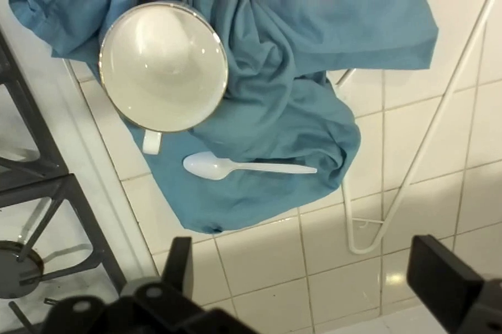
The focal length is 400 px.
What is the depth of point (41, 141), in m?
0.417
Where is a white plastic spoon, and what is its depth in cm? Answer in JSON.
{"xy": [210, 165], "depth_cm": 42.4}
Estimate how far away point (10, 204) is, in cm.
44.0
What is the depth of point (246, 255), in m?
0.534
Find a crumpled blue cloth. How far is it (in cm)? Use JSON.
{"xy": [246, 203], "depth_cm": 43.5}
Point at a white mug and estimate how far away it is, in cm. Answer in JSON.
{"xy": [163, 65], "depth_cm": 31.1}
